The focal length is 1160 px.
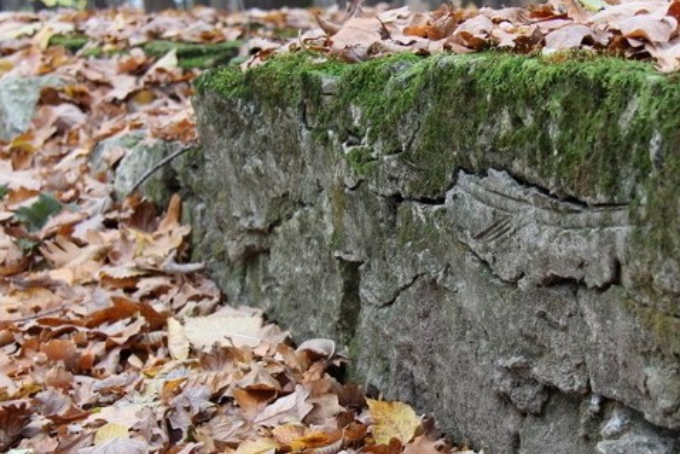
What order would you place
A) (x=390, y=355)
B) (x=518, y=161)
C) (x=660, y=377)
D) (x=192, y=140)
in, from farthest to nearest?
(x=192, y=140) → (x=390, y=355) → (x=518, y=161) → (x=660, y=377)

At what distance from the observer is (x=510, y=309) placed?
2.91 metres

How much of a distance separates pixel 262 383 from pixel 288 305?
0.67m

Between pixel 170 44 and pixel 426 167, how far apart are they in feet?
15.2

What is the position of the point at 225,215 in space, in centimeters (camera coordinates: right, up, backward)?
(-47, 4, -485)

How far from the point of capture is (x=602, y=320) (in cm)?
253

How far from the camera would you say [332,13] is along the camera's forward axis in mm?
8756

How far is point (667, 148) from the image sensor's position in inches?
87.3

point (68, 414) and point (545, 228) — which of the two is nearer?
point (545, 228)

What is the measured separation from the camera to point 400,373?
355 centimetres

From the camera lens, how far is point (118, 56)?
300 inches

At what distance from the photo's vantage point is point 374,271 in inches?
144

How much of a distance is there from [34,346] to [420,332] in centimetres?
165

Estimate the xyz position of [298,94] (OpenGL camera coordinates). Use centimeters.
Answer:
(-14, 45, -402)

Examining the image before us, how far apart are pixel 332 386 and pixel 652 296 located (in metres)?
1.56

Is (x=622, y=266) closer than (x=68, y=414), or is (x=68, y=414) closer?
(x=622, y=266)

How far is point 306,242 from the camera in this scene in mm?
4156

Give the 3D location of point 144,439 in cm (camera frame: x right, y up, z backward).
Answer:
(-58, -63, -349)

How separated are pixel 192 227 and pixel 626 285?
3.11 meters

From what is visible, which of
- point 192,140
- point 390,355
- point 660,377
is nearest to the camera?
point 660,377

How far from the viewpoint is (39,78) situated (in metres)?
7.37

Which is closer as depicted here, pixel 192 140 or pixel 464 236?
pixel 464 236

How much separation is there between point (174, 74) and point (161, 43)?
723 mm
